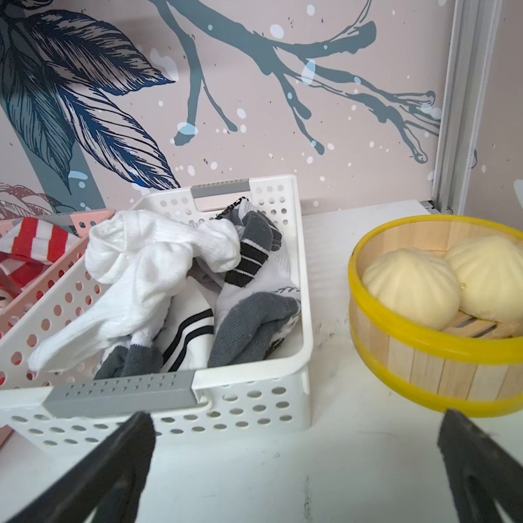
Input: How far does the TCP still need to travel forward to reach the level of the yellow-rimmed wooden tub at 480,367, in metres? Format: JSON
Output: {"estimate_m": 0.069}
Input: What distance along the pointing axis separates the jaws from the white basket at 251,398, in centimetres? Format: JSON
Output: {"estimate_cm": 6.1}
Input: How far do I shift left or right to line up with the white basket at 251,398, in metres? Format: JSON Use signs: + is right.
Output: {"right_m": -0.027}
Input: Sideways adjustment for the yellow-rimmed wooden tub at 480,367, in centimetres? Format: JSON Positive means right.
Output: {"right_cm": 11.1}
